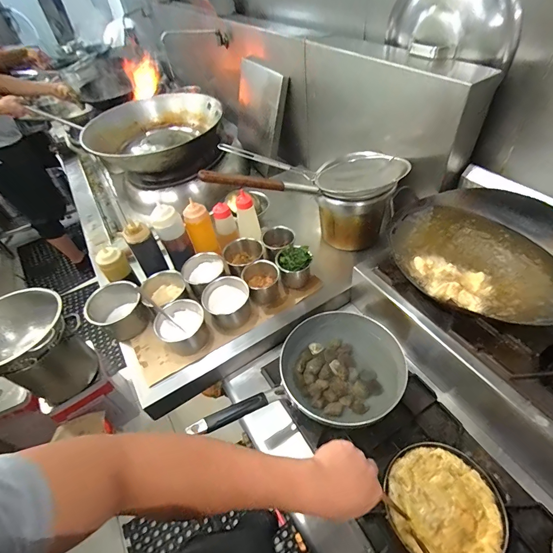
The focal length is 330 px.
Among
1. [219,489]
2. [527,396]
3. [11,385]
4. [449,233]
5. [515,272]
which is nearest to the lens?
[219,489]

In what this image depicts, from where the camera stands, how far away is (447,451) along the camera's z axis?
25.41 inches

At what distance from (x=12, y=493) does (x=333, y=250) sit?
0.92m

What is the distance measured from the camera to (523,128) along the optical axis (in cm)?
77.3

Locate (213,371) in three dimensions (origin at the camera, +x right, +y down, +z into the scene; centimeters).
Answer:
(-15.3, 23.1, 80.5)

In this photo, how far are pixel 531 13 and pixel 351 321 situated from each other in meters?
0.76

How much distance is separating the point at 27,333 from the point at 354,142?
1.52 metres

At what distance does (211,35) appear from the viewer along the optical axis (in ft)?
4.98

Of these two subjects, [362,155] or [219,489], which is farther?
[362,155]

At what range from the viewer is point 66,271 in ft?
6.61

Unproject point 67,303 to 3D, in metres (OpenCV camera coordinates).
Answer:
(-1.284, 0.163, 2.024)

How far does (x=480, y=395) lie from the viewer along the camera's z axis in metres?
0.74

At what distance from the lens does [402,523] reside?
58.0 cm

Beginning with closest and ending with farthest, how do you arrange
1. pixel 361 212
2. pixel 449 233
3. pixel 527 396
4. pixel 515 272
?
pixel 527 396 < pixel 515 272 < pixel 449 233 < pixel 361 212

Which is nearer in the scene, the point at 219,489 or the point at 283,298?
the point at 219,489

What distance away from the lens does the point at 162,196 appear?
1274 millimetres

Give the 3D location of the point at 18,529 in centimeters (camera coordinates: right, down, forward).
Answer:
(-19.1, 18.7, 24.4)

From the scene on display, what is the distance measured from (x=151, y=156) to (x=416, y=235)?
863mm

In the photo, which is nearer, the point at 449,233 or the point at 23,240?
the point at 449,233

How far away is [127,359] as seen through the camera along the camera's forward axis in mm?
1681

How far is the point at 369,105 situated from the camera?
1.40 metres

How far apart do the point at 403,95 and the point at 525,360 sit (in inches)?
45.64

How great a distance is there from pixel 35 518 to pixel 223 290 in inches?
24.05
